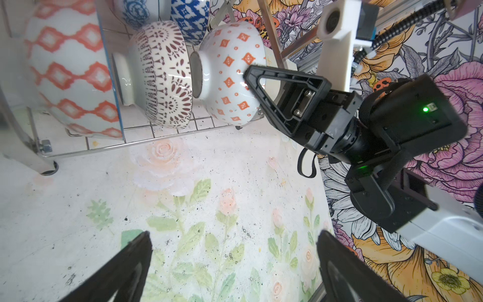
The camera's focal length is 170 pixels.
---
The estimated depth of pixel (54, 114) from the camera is 127 mm.
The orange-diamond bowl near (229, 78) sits 172 mm from the camera.
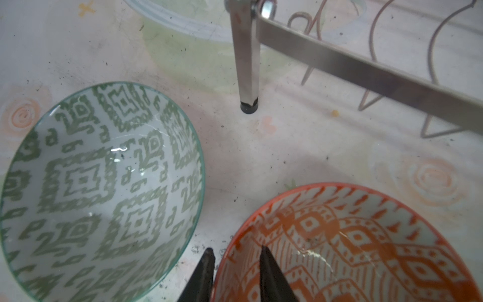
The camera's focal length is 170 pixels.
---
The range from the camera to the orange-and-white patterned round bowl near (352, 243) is 109 mm.
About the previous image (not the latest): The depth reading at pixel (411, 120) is 177 mm.
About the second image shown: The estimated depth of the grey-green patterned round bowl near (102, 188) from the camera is 135 mm.
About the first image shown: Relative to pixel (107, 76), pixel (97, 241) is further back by 86 mm.
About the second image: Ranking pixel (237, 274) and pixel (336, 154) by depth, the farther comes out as pixel (336, 154).
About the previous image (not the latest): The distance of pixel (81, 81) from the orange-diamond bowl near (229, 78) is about 116 mm.
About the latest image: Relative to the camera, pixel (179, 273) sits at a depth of 134 mm.
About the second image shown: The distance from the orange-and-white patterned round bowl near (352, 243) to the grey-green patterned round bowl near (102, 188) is 187 mm.
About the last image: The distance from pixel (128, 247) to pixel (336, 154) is 175 mm.
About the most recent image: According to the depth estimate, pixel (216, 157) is 150 mm from the camera.
